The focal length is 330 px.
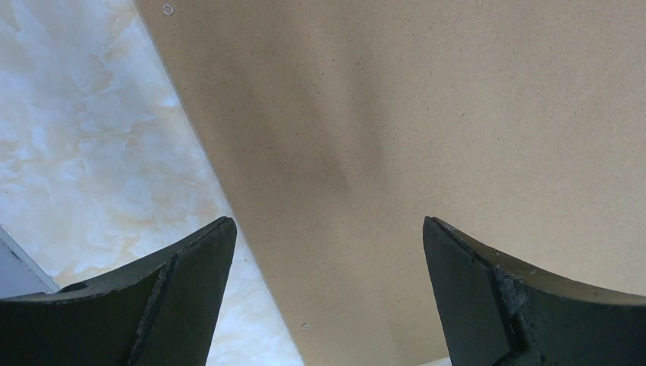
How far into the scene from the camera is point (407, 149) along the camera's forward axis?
0.634ft

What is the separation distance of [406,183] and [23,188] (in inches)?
8.80

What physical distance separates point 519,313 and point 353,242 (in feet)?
0.474

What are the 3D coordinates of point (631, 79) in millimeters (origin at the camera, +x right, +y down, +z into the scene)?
(175, -59, 187)

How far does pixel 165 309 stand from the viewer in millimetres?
86

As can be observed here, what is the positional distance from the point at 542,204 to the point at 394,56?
14.0 cm

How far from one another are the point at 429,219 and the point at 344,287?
107mm

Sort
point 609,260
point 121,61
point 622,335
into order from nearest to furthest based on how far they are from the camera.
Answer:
point 622,335 < point 121,61 < point 609,260

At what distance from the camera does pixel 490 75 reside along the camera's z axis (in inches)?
7.09

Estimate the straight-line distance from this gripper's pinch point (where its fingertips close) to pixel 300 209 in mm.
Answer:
57

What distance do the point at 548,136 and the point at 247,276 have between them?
0.687 ft

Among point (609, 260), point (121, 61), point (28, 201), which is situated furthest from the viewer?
point (609, 260)

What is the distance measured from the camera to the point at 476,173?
20.2 centimetres

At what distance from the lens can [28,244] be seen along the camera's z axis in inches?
7.90

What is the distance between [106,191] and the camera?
191 mm

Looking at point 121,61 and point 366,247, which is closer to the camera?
point 121,61

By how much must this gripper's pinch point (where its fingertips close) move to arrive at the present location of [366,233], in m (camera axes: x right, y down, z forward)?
(0.025, 0.013, 0.064)

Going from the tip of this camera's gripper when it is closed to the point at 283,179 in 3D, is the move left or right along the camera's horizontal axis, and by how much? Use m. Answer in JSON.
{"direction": "left", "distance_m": 0.027}

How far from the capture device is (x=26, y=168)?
18.3cm

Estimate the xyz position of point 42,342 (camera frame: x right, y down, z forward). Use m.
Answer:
(-0.046, 0.026, 0.053)

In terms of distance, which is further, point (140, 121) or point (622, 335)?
point (140, 121)

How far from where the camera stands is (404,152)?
0.635 feet

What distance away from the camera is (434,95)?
0.182 m

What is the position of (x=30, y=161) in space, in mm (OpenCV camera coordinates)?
(-166, -12, 181)

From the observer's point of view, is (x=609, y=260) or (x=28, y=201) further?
(x=609, y=260)

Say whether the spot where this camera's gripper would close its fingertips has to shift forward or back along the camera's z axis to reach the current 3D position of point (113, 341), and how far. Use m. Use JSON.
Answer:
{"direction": "back", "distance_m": 0.084}

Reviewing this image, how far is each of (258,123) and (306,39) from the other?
5.1 centimetres
